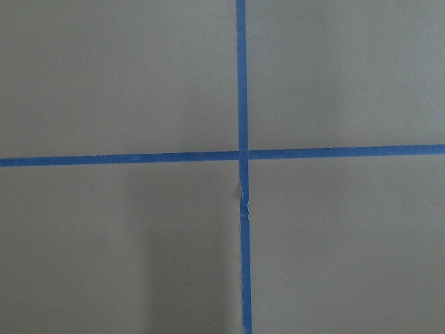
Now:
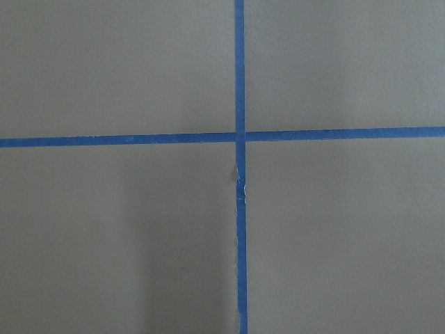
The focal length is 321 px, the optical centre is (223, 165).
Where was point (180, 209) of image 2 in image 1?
[185, 226]
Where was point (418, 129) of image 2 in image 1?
[415, 147]
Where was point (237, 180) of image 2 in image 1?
[241, 197]
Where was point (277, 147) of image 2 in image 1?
[279, 165]
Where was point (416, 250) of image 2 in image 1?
[415, 265]
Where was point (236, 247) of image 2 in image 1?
[240, 262]
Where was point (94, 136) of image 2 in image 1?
[101, 155]
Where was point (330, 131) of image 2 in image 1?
[330, 149]
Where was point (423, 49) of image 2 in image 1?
[419, 69]
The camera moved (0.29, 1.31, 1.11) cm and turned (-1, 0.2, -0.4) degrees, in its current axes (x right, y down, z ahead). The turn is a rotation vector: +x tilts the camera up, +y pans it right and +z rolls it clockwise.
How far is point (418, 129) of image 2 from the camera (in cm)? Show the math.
In image 1: (415, 147)
Lens distortion: small
Without the rotation = (415, 147) rotated by (1, -0.2, 0.4) degrees = (414, 143)
Shift in y = 143 - 129 = 14 px
Pixels from centre = 143 - 165 = -22 px
Depth = (focal length * move down - pixels from centre * move ahead) / shift = (321 * 1.31 - (-22) * 1.11) / 14 = (420.51 - (-24.42)) / 14 = 444.93 / 14 = 31.8 cm
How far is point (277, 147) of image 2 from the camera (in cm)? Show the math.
In image 1: (279, 165)
Lens distortion: small
Without the rotation = (279, 165) rotated by (1, -0.2, 0.4) degrees = (278, 160)
Shift in y = 160 - 147 = 13 px
Pixels from centre = 160 - 165 = -5 px
Depth = (focal length * move down - pixels from centre * move ahead) / shift = (321 * 1.31 - (-5) * 1.11) / 13 = (420.51 - (-5.55)) / 13 = 426.06 / 13 = 32.8 cm
